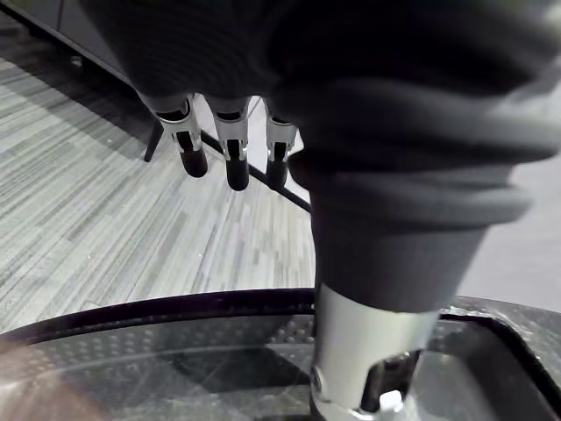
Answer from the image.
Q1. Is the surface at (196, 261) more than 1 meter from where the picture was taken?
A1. No

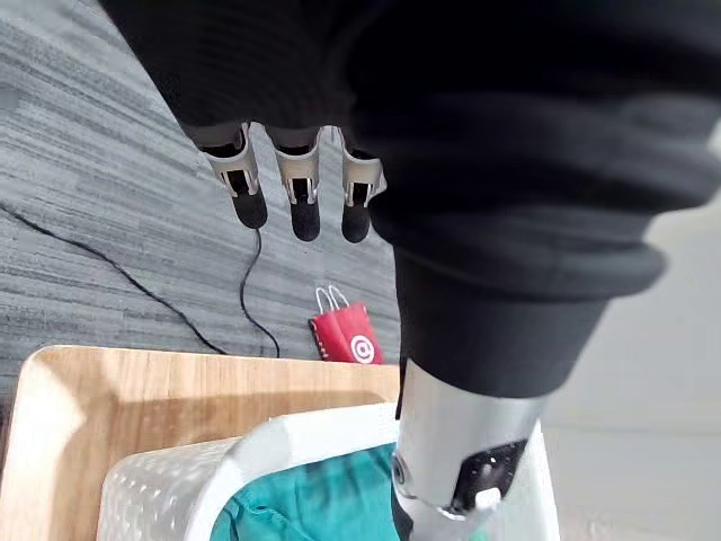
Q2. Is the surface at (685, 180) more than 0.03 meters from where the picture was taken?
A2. Yes

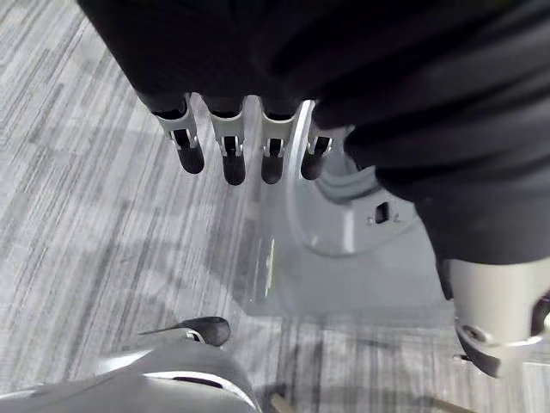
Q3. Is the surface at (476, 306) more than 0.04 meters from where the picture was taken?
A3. Yes

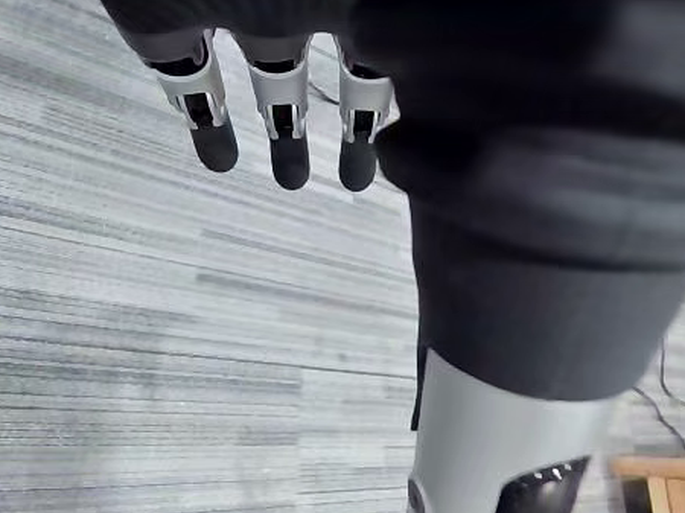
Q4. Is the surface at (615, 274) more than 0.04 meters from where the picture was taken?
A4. Yes

